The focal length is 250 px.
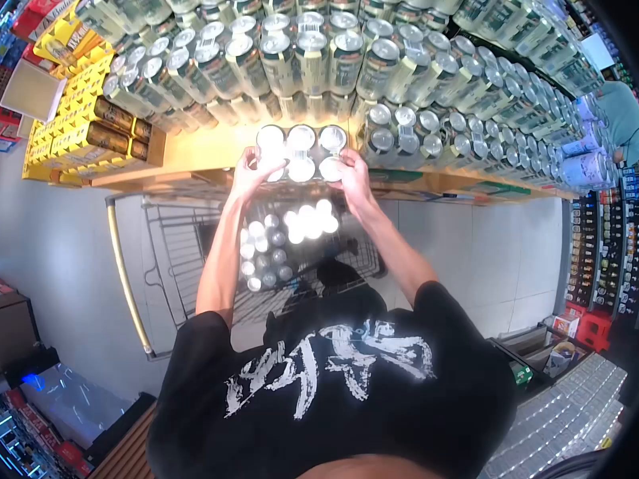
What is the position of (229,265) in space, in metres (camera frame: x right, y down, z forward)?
(-0.165, 0.049, 0.429)

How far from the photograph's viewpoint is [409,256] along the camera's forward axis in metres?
0.43

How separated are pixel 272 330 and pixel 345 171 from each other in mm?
426

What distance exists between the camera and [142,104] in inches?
16.11

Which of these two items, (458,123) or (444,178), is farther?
(444,178)

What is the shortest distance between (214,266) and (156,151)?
477mm

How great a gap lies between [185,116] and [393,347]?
2.350 ft

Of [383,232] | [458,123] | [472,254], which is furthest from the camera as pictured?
[472,254]

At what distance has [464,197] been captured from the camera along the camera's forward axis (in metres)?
1.13

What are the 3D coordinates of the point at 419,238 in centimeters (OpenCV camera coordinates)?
(70.5, -0.3, 161.6)

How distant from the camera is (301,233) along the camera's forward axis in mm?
866

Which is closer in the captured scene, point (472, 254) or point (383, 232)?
point (383, 232)

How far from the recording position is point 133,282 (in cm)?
135.5

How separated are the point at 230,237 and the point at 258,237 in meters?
0.43

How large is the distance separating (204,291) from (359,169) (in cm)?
36.5

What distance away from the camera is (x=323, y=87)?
469 mm

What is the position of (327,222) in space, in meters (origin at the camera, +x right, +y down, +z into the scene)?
(0.027, -0.059, 0.848)

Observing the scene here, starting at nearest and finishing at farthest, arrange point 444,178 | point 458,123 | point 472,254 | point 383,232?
point 383,232 → point 458,123 → point 444,178 → point 472,254

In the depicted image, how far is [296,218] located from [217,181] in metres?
0.32

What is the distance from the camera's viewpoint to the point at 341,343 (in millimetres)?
373

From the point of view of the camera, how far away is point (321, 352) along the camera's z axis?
331 millimetres

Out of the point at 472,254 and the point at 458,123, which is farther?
the point at 472,254

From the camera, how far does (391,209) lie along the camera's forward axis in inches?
55.90
